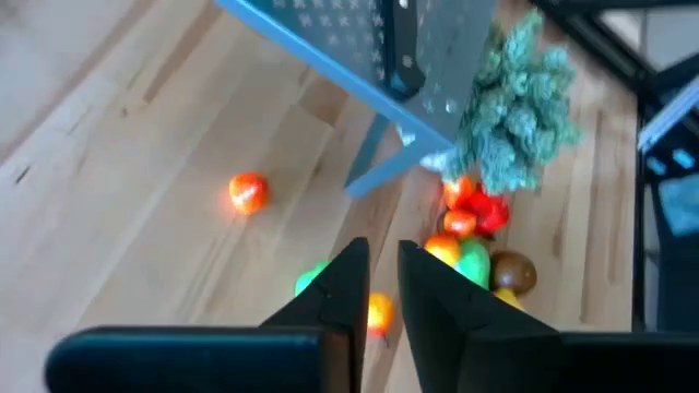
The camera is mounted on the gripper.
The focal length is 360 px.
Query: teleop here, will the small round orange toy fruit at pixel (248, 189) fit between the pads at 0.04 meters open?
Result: yes
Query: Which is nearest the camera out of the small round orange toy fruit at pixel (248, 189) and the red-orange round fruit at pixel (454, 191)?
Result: the small round orange toy fruit
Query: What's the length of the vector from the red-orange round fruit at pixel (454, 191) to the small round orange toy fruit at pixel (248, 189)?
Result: 198 millimeters
